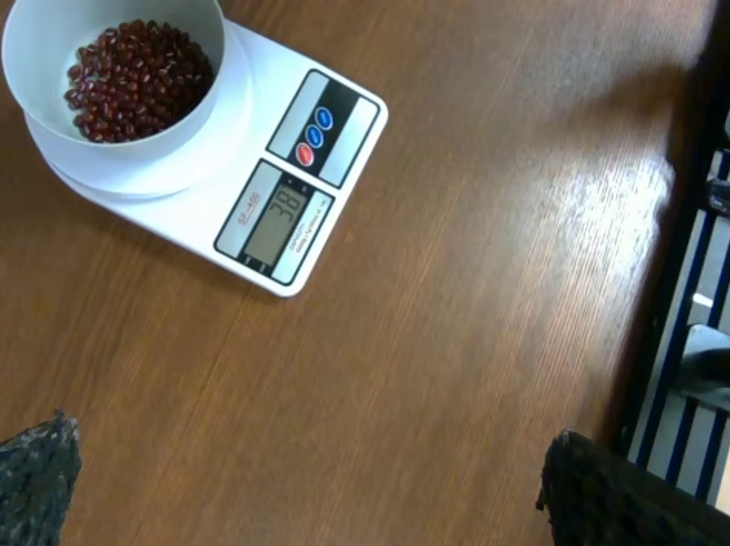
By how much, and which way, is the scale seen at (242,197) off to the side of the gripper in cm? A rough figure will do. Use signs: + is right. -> -5
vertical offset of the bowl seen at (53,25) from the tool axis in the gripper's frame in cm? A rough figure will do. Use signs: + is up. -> 8
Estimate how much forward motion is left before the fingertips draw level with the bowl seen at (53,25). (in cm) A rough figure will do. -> 25
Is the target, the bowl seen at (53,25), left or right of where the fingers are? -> left
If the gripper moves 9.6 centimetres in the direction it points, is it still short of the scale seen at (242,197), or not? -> Yes.
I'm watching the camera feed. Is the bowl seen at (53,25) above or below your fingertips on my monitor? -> Above.
